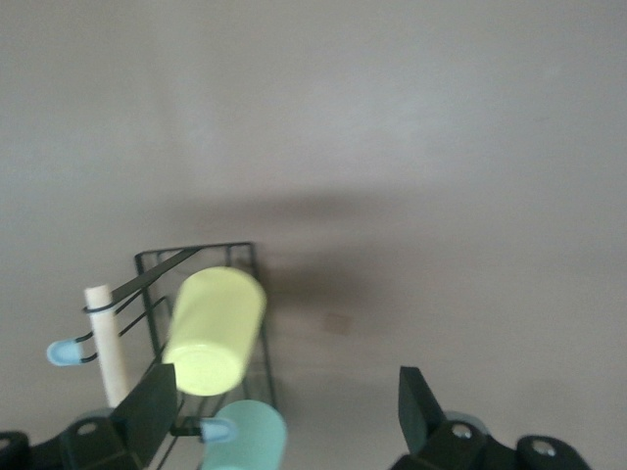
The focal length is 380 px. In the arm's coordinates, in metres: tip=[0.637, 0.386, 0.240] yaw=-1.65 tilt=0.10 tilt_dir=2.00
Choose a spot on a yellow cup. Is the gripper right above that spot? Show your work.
Yellow cup: pixel (220, 303)
Where the gripper would land: (324, 254)
Offset right in the picture ≈ -0.074 m
Offset up in the picture ≈ -0.013 m
Picture right, in the arm's axes = (cos(yaw), sin(yaw)) = (cos(-1.65), sin(-1.65)) = (-0.079, -0.997)
Picture up, in the arm's axes = (-sin(yaw), cos(yaw)) = (0.997, -0.079)
Move = offset right × picture right + offset up × picture up = -0.074 × (-0.079, -0.997) + (-0.013) × (0.997, -0.079) = (-0.007, 0.075) m
Goal = tip + move = (0.637, 0.386) + (-0.007, 0.075) = (0.630, 0.461) m
Distance to move = √((-0.007)² + 0.075²) = 0.075 m
Lined up (within 0.02 m)? 0.075 ≥ 0.02, so no
